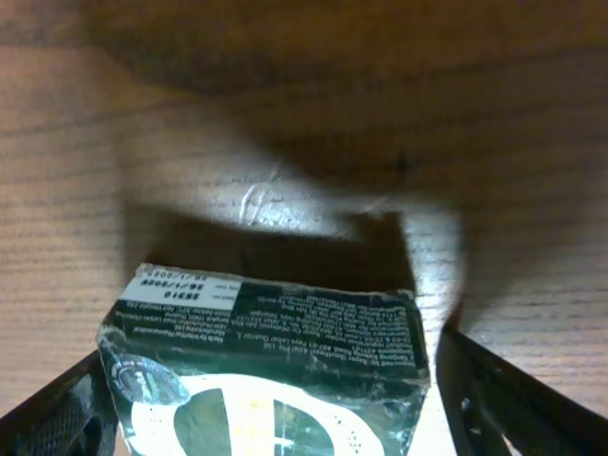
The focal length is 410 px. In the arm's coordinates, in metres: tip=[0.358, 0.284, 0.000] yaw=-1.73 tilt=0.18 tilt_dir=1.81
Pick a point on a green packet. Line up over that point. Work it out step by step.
Green packet: at (261, 366)
Spot straight below the gripper: (266, 376)
Offset right in the image ≈ 0.001 m
Offset up in the image ≈ 0.019 m
Image right, in the arm's axes = (cos(yaw), sin(yaw)) = (cos(-1.73), sin(-1.73)) = (-0.159, -0.987)
Image up, in the arm's axes = (-sin(yaw), cos(yaw)) = (0.987, -0.159)
Move = offset right * image right + offset up * image up = 0.001 * (-0.159, -0.987) + 0.019 * (0.987, -0.159) = (0.019, -0.004) m
Target = tip + move = (0.358, 0.284) + (0.019, -0.004) = (0.377, 0.280) m
Length of the move = sqrt(0.019^2 + (-0.004)^2) = 0.019 m
Already lined up (within 0.02 m)? 0.019 < 0.02, so yes
